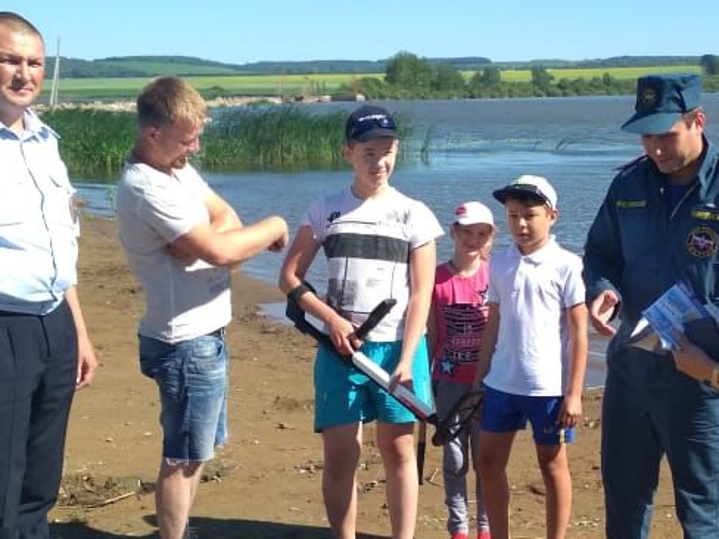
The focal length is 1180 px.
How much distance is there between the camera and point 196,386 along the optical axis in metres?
4.71

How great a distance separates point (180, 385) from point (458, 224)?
1.57 m

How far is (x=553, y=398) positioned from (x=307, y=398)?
13.9 ft

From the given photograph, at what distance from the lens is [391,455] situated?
193 inches

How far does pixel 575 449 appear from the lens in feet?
25.0

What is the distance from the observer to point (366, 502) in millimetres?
6467

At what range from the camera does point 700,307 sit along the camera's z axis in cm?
367

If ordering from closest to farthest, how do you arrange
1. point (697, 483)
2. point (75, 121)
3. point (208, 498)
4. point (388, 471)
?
point (697, 483), point (388, 471), point (208, 498), point (75, 121)

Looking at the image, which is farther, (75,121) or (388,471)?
(75,121)

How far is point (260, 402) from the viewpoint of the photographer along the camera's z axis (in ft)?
29.1

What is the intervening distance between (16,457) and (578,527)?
120 inches

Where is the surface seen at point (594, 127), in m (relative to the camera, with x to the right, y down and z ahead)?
(12.55, -7.62, 62.14)

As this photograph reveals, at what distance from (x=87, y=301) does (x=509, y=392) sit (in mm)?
9373

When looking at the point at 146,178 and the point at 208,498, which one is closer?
the point at 146,178

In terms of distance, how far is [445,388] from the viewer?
18.5 ft

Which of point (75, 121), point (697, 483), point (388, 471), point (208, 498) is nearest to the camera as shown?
point (697, 483)

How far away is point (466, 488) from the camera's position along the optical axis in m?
5.86

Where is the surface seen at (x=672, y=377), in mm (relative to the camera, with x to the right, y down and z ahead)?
(1134, 394, 4174)

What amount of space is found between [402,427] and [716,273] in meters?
1.46

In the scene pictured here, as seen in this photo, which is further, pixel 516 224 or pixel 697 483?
pixel 516 224

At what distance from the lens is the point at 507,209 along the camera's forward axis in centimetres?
508

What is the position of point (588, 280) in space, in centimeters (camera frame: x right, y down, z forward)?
(90, 4, 459)

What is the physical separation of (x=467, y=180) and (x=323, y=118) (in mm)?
9277
